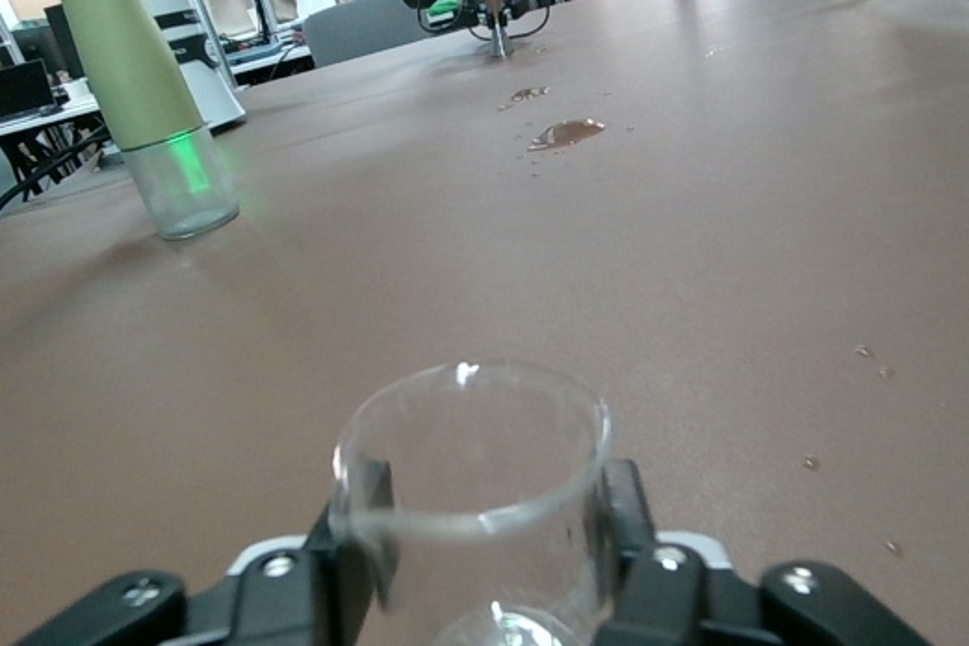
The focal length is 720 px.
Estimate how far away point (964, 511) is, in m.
0.188
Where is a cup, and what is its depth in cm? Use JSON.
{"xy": [489, 552], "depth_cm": 12.2}
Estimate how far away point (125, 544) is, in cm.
25.8
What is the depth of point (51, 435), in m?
0.347
